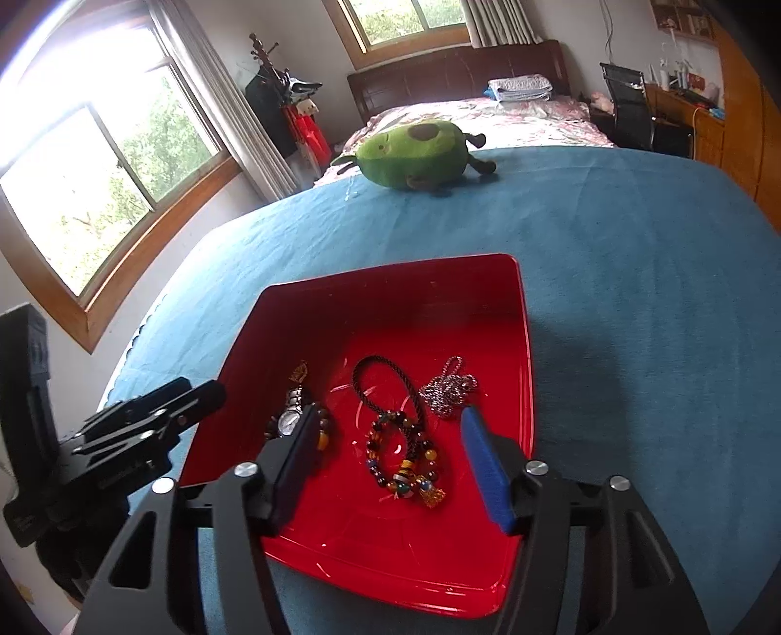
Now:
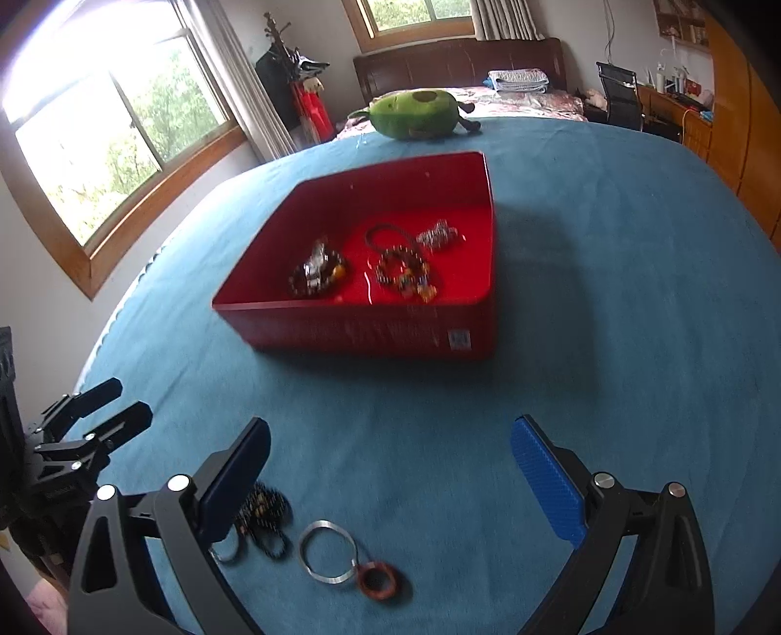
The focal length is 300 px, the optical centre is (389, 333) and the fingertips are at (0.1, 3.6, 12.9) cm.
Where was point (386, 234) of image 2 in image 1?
[380, 376]
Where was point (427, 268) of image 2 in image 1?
[432, 457]
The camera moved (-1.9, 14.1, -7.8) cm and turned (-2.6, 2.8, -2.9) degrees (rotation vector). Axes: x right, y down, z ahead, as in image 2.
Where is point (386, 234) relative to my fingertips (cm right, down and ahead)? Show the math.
Match in image 1: (380, 376)
Lens distortion: small
Corrected for the turn = (380, 376) rotated by (2.6, -2.8, 2.9) degrees = (364, 361)
Disparity in y = 361 − 234 = 127 px
Pixels from centre = 361 − 333 = 28 px
Depth = (focal length × move down − pixels from centre × move ahead) ÷ disparity = (300 × 14.1 − 28 × (-7.8)) ÷ 127 = (4230 − (-218.4)) ÷ 127 = 4448.4 ÷ 127 = 35.0 cm
Right of the camera ≈ -0.4 cm
Down from the camera ≈ -12.0 cm
From the fingertips = (right, down, depth) − fingertips = (-0.4, -12.0, 35.0) − (0.1, 3.6, 12.9) = (-0.5, -15.6, 22.1) cm
Would the fingertips close on that exact spot? no
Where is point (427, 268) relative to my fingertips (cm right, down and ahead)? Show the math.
Match in image 1: (432, 457)
Lens distortion: small
Corrected for the turn = (432, 457) rotated by (2.6, -2.8, 2.9) degrees = (411, 442)
Disparity in y = 442 − 268 = 174 px
Pixels from centre = 442 − 333 = 109 px
Depth = (focal length × move down − pixels from centre × move ahead) ÷ disparity = (300 × 14.1 − 109 × (-7.8)) ÷ 174 = (4230 − (-850.2)) ÷ 174 = 5080.2 ÷ 174 = 29.2 cm
Right of the camera = (x − centre x) × depth ÷ focal length = (427 − 389) × 29.2 ÷ 300 = 3.7 cm
Down from the camera = (y − centre y) × depth ÷ focal length = (268 − 333) × 29.2 ÷ 300 = -6.3 cm
From the fingertips = (right, down, depth) − fingertips = (3.7, -6.3, 29.2) − (0.1, 3.6, 12.9) = (3.6, -9.9, 16.3) cm
Would the fingertips close on that exact spot? no
